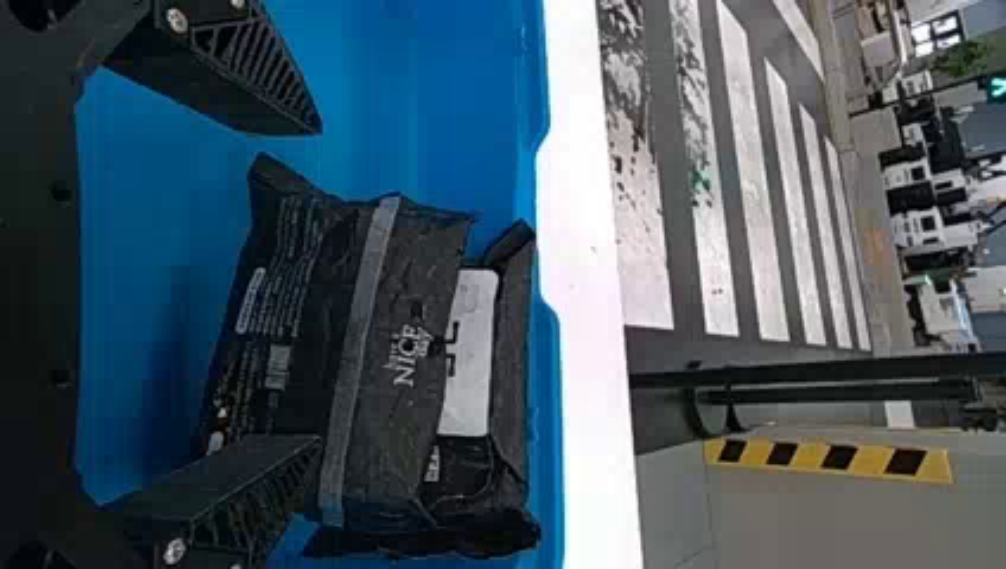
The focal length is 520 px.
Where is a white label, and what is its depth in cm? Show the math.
Location: (470, 354)
Edges: (462, 434), (474, 268)
Apparent span = sqrt((474 - 462)^2 + (434 - 268)^2) = 166 px
True span ≈ 6.3 cm
Distance = focal length * true span / apparent span = 520 * 6.3 / 166 = 19.7 cm
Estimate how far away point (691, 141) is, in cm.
263.5
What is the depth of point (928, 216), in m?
6.63
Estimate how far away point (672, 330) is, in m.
2.14
